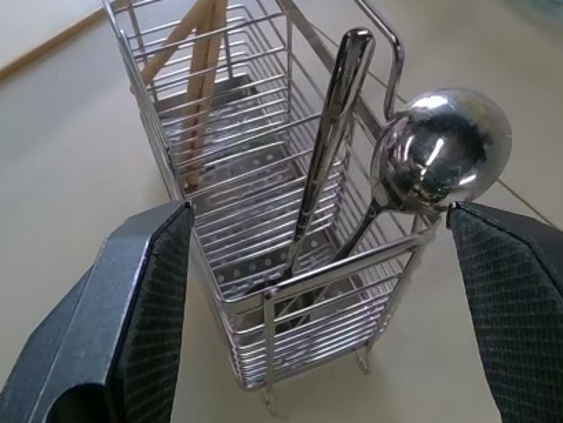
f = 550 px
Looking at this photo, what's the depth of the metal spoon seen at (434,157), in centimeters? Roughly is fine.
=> 18 centimeters.
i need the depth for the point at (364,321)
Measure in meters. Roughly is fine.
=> 0.24 meters.
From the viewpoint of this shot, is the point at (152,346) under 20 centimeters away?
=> Yes.
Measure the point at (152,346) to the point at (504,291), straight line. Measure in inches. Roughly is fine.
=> 2 inches.
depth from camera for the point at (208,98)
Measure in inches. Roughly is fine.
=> 12 inches.
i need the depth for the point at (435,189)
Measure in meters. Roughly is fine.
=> 0.18 meters.
